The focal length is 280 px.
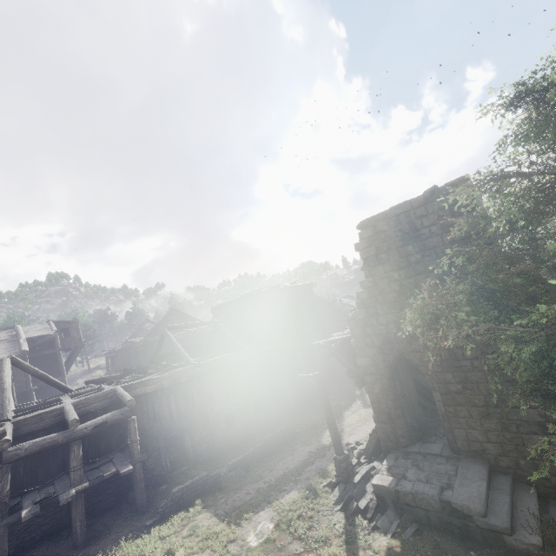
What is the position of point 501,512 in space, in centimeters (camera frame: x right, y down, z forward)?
(644, 677, 801)

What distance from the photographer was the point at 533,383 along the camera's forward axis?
4520mm

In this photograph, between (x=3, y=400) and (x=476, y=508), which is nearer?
(x=476, y=508)

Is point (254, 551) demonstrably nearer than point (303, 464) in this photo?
Yes

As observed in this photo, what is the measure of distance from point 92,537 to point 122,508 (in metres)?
1.91

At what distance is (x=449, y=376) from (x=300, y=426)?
491 inches

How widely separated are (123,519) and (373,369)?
13.1 m

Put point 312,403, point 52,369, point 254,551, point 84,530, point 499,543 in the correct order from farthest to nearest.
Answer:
point 52,369, point 312,403, point 84,530, point 254,551, point 499,543

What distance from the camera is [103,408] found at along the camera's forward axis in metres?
14.7

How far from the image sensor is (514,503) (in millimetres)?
8578

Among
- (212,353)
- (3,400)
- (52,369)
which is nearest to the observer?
(3,400)

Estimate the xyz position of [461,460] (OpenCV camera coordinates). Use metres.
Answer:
(6.65, 6.62, 10.06)

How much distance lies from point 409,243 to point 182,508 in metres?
14.9

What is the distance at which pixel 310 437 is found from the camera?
1714cm

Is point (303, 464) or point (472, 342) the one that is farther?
point (303, 464)

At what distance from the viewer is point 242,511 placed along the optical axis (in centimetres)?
1141

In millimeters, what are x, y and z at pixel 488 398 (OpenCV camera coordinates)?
(7300, 4169, 9633)

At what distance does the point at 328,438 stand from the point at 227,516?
7.39 m

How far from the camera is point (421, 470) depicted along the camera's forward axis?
401 inches

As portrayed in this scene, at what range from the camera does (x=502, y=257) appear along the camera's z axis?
19.7ft

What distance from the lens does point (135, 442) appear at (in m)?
13.4

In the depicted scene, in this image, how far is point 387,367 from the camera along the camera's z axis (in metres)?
11.8

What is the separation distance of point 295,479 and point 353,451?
11.3 ft
